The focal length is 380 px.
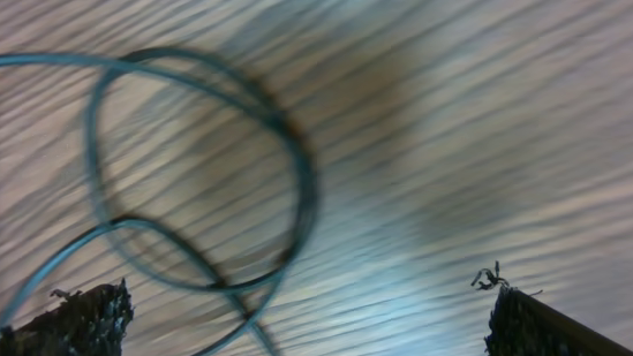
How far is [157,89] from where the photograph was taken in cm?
15.3

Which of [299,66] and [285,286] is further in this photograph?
[285,286]

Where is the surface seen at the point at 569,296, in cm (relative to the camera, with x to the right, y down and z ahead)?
(12.1, 5.7, 18.0)

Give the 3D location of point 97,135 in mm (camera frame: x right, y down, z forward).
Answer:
(-95, -19, 161)

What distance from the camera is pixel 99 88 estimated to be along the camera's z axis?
15.4 cm

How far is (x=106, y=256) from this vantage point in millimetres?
183

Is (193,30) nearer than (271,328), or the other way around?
(193,30)

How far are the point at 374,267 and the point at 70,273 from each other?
0.497ft

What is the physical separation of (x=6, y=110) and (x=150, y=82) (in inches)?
2.64

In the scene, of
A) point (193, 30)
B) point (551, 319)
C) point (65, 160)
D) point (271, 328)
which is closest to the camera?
point (551, 319)

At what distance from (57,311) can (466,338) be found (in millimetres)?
182

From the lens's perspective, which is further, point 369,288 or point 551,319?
point 369,288

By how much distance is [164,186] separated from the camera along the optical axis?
168mm

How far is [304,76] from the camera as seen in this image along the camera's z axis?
5.86 inches

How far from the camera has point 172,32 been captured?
145mm

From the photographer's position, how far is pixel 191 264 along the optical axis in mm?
182

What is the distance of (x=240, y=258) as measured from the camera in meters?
0.18

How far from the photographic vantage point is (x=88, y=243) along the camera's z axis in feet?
0.59

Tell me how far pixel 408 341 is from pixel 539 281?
0.07 m

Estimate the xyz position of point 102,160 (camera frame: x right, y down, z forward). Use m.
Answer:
(-0.096, -0.008, 0.165)

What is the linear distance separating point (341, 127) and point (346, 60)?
0.03m

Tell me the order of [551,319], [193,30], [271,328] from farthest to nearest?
[271,328], [193,30], [551,319]

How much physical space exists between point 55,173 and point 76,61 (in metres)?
0.05
